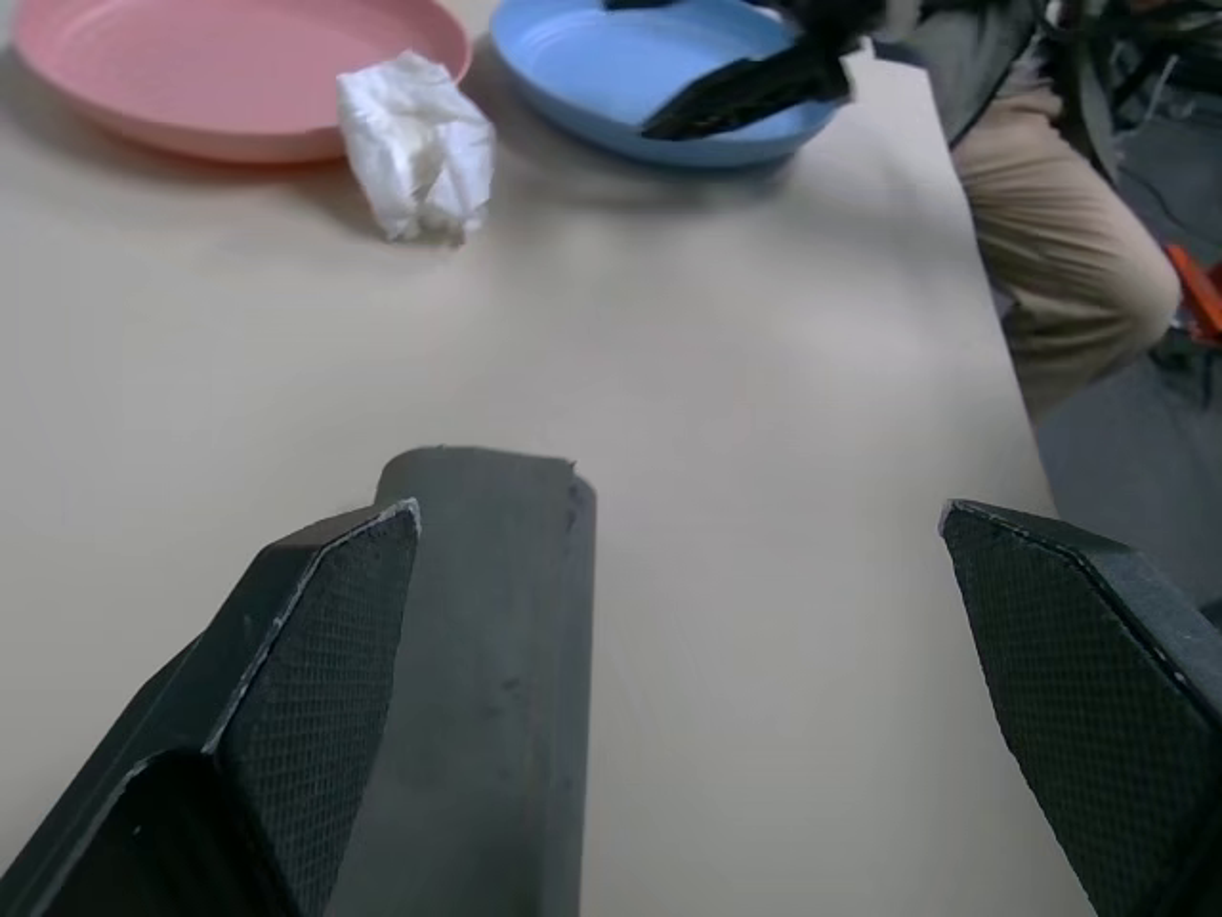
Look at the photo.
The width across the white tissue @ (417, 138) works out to 0.058 m.
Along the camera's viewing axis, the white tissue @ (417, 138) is 0.297 m out.
